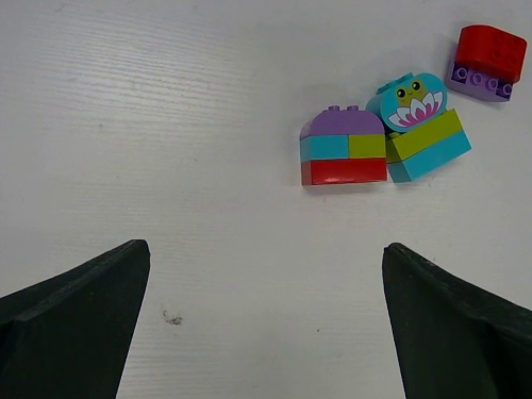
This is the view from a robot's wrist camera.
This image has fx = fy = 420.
(1) Quick check: fingertips to the purple brick at x=335, y=121, along the approach axis, how far?
Solution: 17.2cm
(2) Quick check: fingertips to the little teal brick at x=320, y=146, along the approach axis, how far?
Solution: 15.5cm
(3) Quick check: fingertips to the small square red plastic brick at x=491, y=50, along the approach axis, how far?
Solution: 23.5cm
(4) Quick check: fingertips to the small lime green brick at x=363, y=146, along the approach axis, how far?
Solution: 16.1cm
(5) Must the end effector translate rightward to align with the small square red plastic brick at x=491, y=50?
Solution: yes
(6) Does the hand's line of travel pass the little teal brick at x=320, y=146 at a distance of 5cm or less?
Solution: no
(7) left or right of the jaws: the purple brick at x=335, y=121
Solution: right
(8) Side offset from my fingertips to the small lime green brick at x=363, y=146?
Solution: 7.2cm to the right
